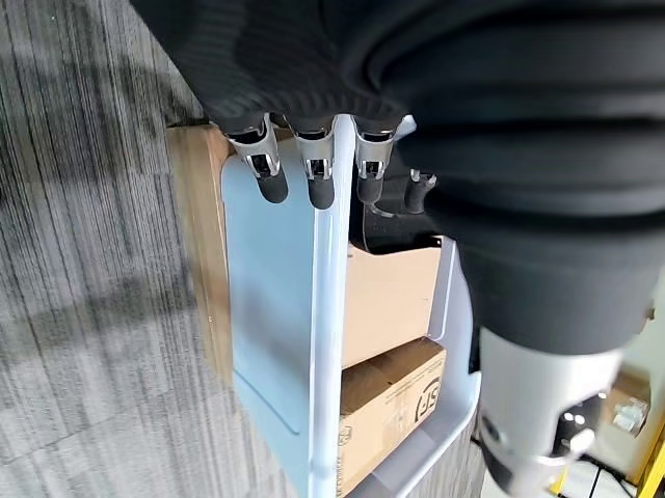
1. Which sits in front relative to the camera, pixel (x=392, y=367) or pixel (x=167, y=434)?
pixel (x=392, y=367)
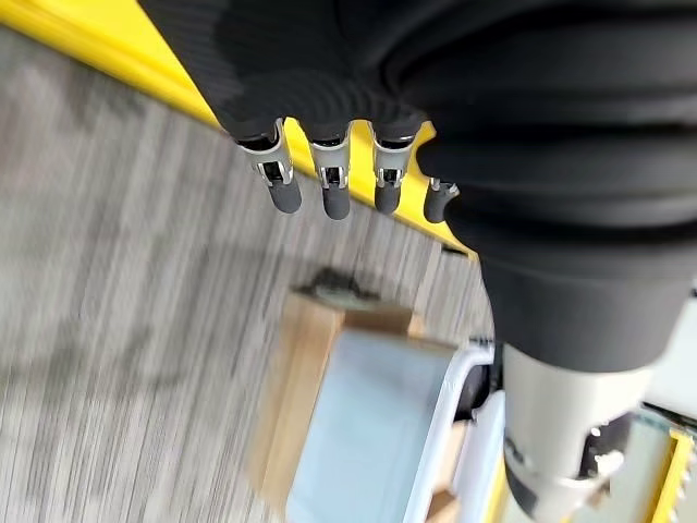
2. Which sits in front relative to the camera, pixel (x=322, y=326) or pixel (x=631, y=351)?
pixel (x=631, y=351)
